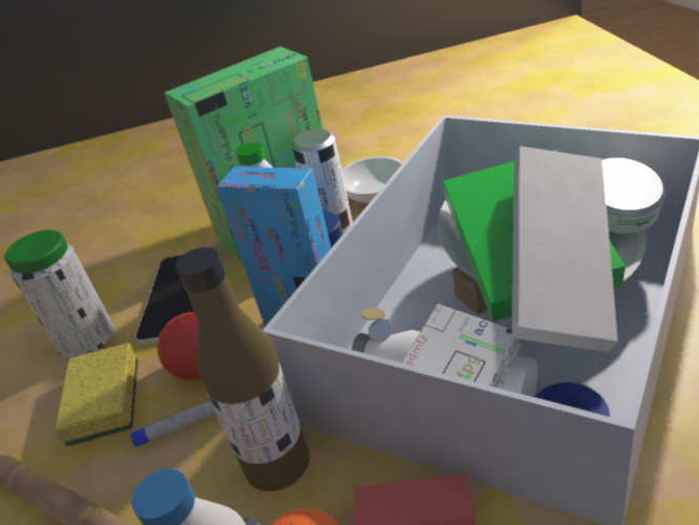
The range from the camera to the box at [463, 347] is 577 mm.
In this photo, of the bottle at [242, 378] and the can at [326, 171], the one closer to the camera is the bottle.
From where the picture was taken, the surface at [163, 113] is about 1269 mm away.
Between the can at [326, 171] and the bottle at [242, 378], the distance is 366 mm.
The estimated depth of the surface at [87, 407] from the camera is 674 mm.
